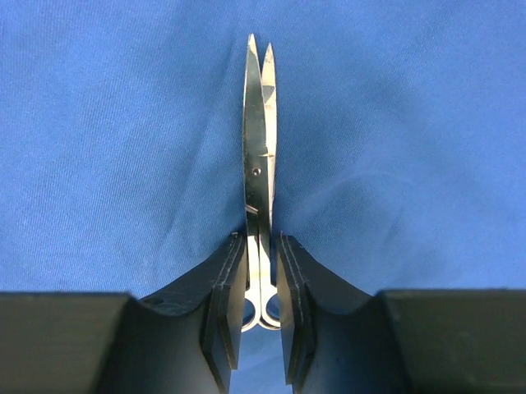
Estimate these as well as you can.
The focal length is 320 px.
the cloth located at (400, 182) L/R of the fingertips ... Right.
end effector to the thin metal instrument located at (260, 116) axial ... 2 centimetres.
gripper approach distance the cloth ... 2 centimetres.
